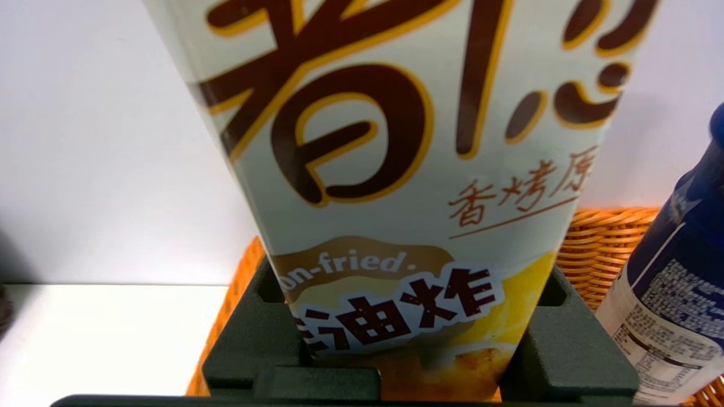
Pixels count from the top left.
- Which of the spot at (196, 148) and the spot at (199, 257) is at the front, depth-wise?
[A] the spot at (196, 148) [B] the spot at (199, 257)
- [A]
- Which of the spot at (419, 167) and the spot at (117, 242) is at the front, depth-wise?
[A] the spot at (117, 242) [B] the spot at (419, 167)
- [B]
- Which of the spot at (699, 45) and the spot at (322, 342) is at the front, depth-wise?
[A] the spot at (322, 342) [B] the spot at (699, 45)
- [A]
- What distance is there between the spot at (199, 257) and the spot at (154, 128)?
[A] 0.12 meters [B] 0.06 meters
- [A]
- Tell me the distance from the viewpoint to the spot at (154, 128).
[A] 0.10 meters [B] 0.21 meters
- [B]
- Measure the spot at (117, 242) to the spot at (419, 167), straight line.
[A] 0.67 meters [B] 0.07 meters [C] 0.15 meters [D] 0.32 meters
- [D]
